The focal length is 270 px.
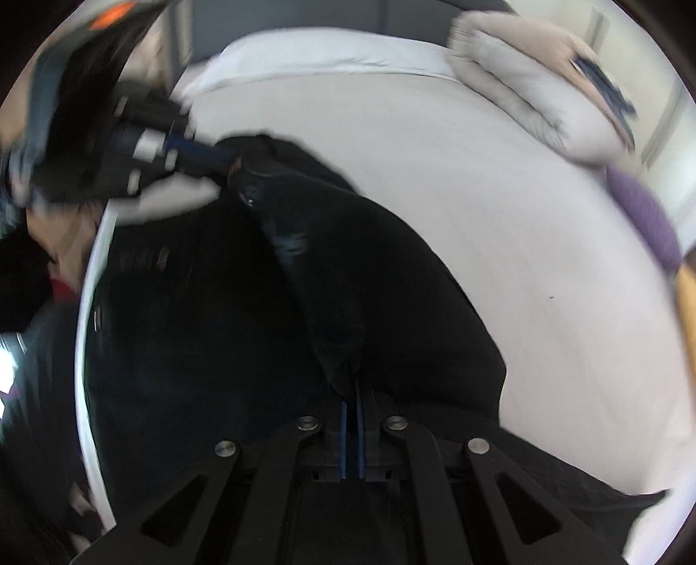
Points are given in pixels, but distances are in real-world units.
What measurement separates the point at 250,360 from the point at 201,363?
0.038 metres

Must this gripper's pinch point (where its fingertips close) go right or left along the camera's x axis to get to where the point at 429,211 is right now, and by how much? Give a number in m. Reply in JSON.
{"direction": "right", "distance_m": 0.098}

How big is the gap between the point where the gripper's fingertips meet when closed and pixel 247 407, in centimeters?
7.5

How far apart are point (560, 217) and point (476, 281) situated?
0.290 m

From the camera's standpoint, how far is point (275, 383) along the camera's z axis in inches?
6.35

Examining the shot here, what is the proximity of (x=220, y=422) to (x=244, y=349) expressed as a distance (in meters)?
0.052

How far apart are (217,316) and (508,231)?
360 millimetres

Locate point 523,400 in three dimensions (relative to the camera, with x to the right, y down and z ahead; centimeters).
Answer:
(17.0, 9.6, 21.2)

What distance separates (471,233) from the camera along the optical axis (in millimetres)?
304

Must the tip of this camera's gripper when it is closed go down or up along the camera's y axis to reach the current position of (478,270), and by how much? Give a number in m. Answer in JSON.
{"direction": "up", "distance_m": 0.073}

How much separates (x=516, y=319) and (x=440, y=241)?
123mm

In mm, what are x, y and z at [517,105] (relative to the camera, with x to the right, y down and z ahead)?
(547, -647, 574)

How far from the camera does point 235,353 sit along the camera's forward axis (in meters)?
0.170

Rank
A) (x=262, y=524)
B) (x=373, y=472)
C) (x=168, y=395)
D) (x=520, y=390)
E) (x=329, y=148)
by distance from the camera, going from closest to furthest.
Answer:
(x=262, y=524) → (x=373, y=472) → (x=168, y=395) → (x=520, y=390) → (x=329, y=148)

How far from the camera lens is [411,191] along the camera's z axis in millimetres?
329

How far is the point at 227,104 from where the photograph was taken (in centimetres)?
43.4

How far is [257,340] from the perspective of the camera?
176 millimetres

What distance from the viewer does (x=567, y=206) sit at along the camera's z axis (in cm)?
38.3

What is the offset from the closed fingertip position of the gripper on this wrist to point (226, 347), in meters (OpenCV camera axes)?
(-0.087, -0.006, 0.043)

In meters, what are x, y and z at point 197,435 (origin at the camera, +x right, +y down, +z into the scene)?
(-0.098, 0.085, 0.138)

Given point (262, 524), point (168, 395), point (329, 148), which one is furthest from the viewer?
point (329, 148)

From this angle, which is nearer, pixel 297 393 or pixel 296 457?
pixel 296 457

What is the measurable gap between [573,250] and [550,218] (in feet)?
0.229

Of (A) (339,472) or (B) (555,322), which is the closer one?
(A) (339,472)

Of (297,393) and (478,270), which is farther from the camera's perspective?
(478,270)

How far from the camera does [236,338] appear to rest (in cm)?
17.6

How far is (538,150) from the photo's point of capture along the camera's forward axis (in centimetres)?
49.5
